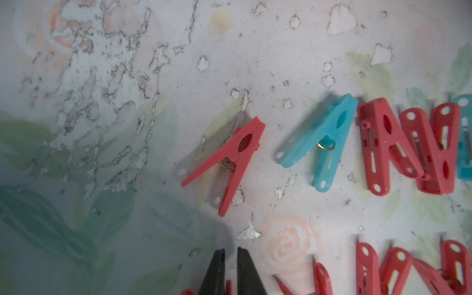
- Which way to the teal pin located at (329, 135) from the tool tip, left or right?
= right
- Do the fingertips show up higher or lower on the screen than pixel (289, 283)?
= higher
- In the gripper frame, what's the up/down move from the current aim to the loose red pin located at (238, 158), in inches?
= up 1.8
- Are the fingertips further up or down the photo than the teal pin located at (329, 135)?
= down
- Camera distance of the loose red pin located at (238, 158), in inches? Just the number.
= 3.6
